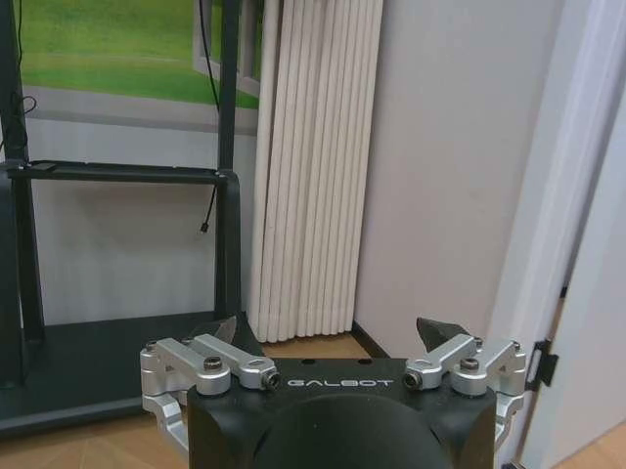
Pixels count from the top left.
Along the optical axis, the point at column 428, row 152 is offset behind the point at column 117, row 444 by 16.3 cm.
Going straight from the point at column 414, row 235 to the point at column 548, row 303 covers 38.5 cm.
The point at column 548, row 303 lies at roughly 77.7 cm from the camera.
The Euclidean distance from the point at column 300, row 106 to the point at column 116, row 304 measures 85.7 cm.
